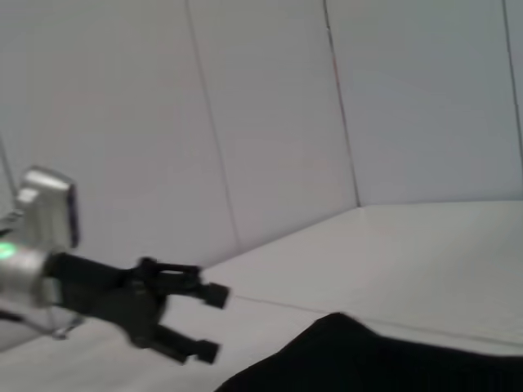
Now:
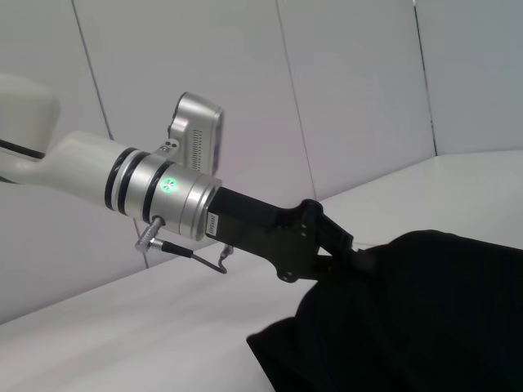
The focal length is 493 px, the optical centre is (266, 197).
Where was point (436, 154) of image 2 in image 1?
[359, 204]
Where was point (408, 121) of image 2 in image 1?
[331, 172]
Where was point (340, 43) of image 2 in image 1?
[264, 95]
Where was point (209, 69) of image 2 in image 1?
[126, 117]
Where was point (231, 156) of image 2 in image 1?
[148, 207]
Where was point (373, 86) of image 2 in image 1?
[297, 137]
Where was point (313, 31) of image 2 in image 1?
[237, 83]
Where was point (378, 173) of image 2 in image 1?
[303, 223]
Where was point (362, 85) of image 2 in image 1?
[286, 136]
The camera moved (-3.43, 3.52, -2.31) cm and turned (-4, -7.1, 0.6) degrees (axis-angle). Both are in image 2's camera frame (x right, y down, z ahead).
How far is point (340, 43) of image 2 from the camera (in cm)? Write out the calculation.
In image 1: (264, 95)
Lens distortion: small
Corrected for the turn = (264, 95) rotated by (4, 7.1, -0.6) degrees = (325, 57)
Shift in x = 325 - 340 = -15 px
Pixels from centre = 325 - 266 = 59 px
Depth = (focal length * move right - pixels from centre * move ahead) / shift = (493 * (-3.43) - 59 * (-2.31)) / (-15) = (-1690.99 - (-136.29)) / (-15) = -1554.7 / (-15) = 103.6 cm
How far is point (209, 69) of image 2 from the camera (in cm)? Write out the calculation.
In image 1: (126, 117)
Lens distortion: small
Corrected for the turn = (126, 117) rotated by (4, 7.1, -0.6) degrees = (188, 85)
Shift in x = 188 - 209 = -21 px
Pixels from centre = 188 - 266 = -78 px
Depth = (focal length * move right - pixels from centre * move ahead) / shift = (493 * (-3.43) - (-78) * (-2.31)) / (-21) = (-1690.99 - 180.18) / (-21) = -1871.17 / (-21) = 89.1 cm
